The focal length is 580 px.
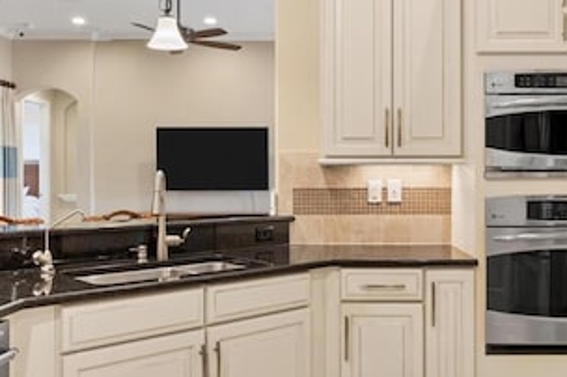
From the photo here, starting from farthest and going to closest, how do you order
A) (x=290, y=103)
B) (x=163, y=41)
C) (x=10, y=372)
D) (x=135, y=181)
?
(x=135, y=181), (x=163, y=41), (x=290, y=103), (x=10, y=372)

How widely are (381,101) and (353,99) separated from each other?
5.4 inches

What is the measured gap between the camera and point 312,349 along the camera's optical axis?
99.6 inches

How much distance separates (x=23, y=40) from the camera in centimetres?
807

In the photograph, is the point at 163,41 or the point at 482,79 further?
the point at 163,41

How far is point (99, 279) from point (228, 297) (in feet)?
1.84

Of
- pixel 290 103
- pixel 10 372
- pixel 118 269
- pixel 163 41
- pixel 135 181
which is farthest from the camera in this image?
pixel 135 181

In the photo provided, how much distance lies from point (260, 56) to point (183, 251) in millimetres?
5679

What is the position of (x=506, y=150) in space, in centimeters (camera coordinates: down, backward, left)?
(-17, -255, -101)

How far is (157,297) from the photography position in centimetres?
206

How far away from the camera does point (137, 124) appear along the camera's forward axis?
8211mm

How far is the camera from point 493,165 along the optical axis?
2561mm

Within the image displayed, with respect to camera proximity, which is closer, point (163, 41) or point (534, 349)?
point (534, 349)

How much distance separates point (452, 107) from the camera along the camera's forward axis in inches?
109

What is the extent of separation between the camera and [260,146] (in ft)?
26.1

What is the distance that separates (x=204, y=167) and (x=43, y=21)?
2647 millimetres

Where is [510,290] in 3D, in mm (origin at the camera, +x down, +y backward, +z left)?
(454, -2533, -1016)

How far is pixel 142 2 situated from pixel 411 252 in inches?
196

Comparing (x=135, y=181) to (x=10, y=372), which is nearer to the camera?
(x=10, y=372)

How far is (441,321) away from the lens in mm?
2543

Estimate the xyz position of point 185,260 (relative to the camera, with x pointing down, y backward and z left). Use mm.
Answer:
(327, -2689, 440)

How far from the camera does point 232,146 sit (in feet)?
26.2

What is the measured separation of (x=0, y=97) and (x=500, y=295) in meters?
7.05
